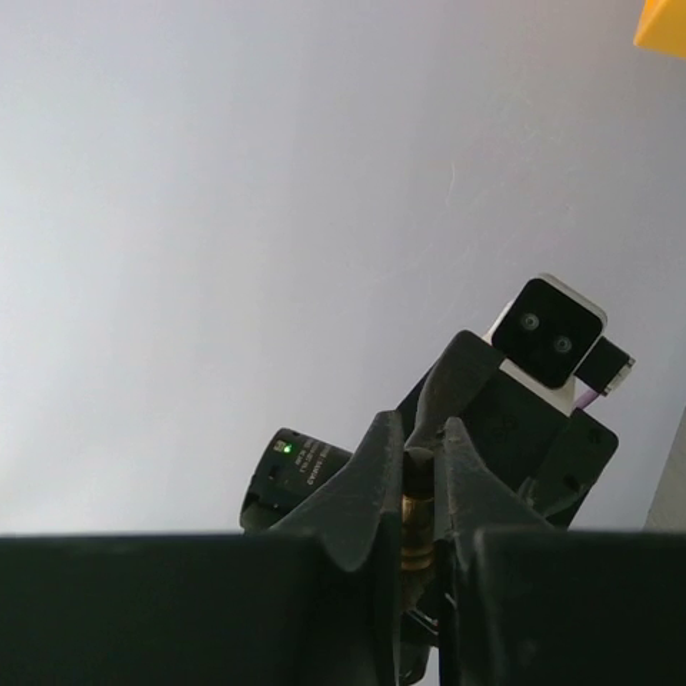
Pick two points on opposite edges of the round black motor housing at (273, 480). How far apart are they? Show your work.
Actual size ≈ 5.2 cm
Edge pixels: (242, 510), (319, 440)
Size in the image = √((319 - 242)² + (510 - 440)²) = 104 px
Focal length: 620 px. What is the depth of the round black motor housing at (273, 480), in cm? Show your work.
Distance from the camera = focal length · actual size / size in the image = 620 · 5.2 / 104 = 31.0 cm
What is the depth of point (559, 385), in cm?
28.6
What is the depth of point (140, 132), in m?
0.709
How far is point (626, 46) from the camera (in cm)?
62.7
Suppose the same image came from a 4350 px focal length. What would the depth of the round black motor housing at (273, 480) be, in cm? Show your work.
Distance from the camera = focal length · actual size / size in the image = 4350 · 5.2 / 104 = 217.5 cm
